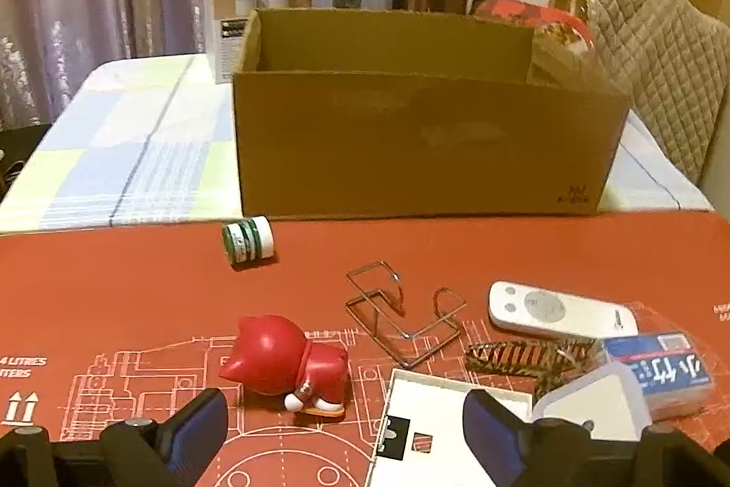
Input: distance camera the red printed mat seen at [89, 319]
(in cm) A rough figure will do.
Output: Roughly 32 cm from the viewpoint.
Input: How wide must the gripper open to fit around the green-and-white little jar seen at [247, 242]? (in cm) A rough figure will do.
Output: 4 cm or so.
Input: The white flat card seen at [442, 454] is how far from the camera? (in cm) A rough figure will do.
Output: 26 cm from the camera.
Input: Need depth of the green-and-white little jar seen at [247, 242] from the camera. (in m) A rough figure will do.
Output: That's 0.36 m.
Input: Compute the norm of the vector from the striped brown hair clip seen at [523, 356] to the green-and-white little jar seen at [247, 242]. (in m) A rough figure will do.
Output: I get 0.21 m.
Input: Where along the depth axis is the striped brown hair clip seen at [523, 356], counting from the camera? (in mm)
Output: The striped brown hair clip seen at [523, 356] sits about 318 mm away.
